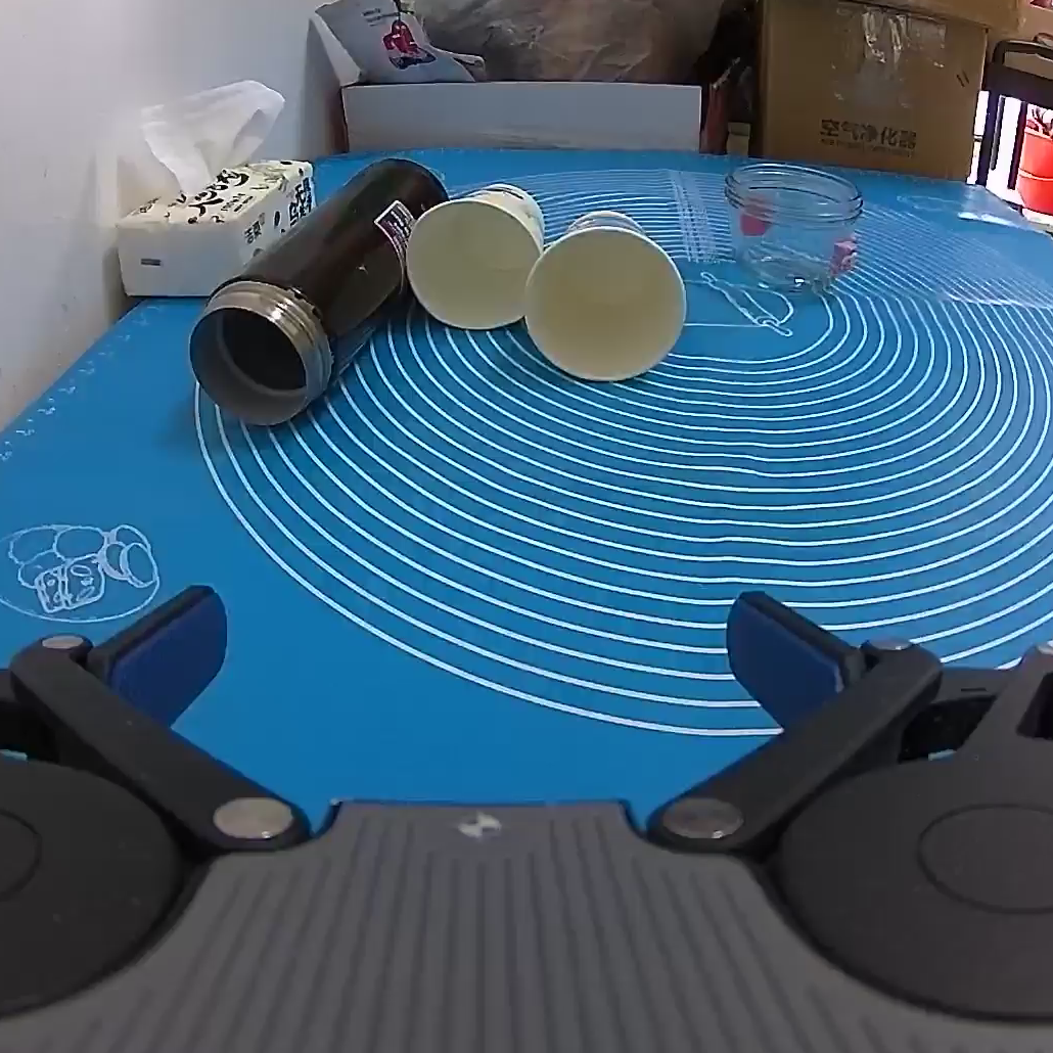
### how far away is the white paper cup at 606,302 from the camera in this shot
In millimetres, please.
I'd say 325 mm.

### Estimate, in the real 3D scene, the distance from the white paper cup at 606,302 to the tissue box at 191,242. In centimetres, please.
25.3 cm or so.

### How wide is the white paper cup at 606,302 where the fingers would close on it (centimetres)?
It's about 7.0 cm across.

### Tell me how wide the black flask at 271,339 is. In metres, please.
0.058 m

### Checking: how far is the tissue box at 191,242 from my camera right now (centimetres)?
Maybe 42.4 cm.

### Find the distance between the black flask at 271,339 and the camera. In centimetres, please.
29.5 cm.

